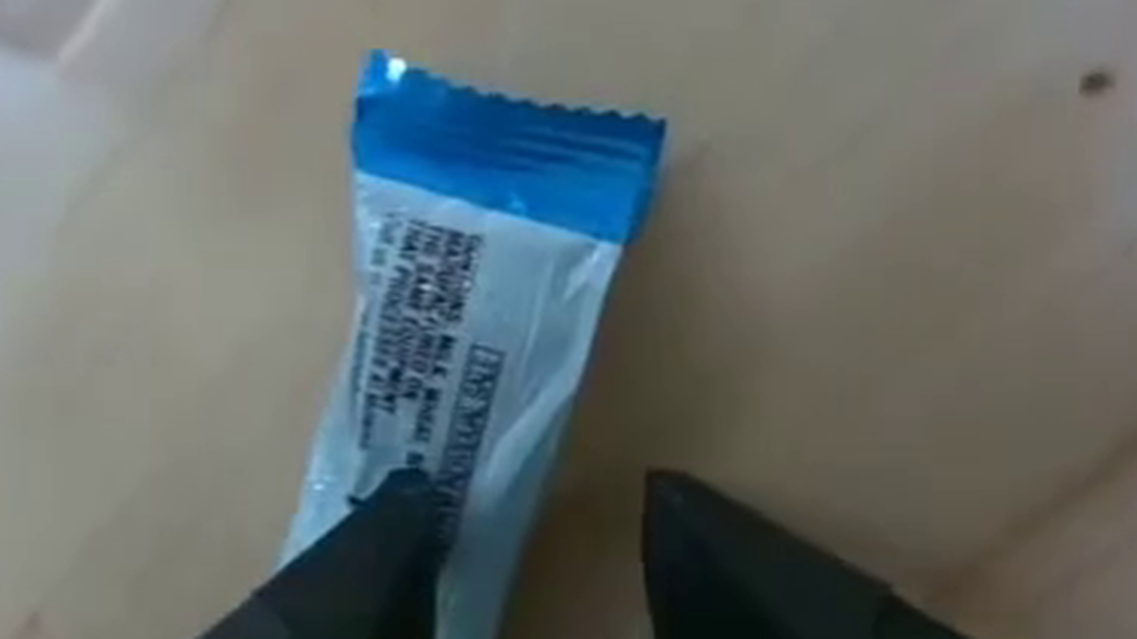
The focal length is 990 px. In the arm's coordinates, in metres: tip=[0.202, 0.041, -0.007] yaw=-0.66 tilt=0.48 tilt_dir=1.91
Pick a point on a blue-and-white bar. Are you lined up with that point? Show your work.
Blue-and-white bar: at (475, 362)
Spot straight below the gripper: (543, 511)
Error right in the picture ≈ -0.003 m
Error up in the picture ≈ 0.018 m
Picture right, in the arm's axes = (cos(yaw), sin(yaw)) = (cos(-0.66), sin(-0.66)) = (0.790, -0.613)
Picture up, in the arm's axes = (-sin(yaw), cos(yaw)) = (0.613, 0.790)
Move = error right · picture right + error up · picture up = -0.003 · (0.790, -0.613) + 0.018 · (0.613, 0.790) = (0.009, 0.016) m
Target = tip + move = (0.202, 0.041) + (0.009, 0.016) = (0.211, 0.057) m
Length of the move = √(0.009² + 0.016²) = 0.018 m
Lined up (within 0.02 m)? 0.018 < 0.02, so yes
